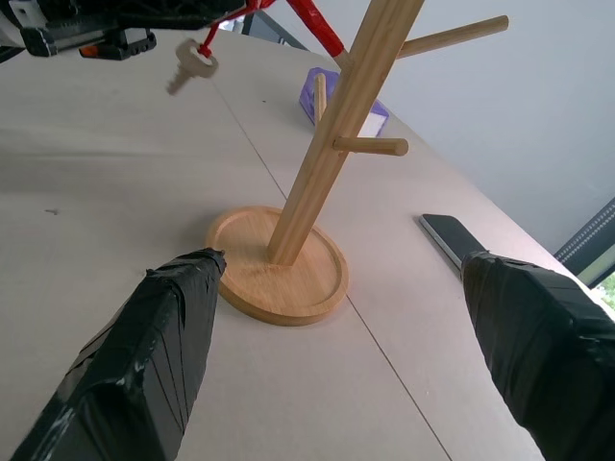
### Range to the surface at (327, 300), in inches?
12.1 inches

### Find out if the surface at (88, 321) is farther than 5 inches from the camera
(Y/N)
Y

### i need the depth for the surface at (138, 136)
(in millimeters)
397 millimeters

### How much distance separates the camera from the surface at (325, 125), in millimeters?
255 millimeters

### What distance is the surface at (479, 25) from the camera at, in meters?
0.238 meters

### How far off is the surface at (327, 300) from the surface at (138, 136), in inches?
10.4 inches

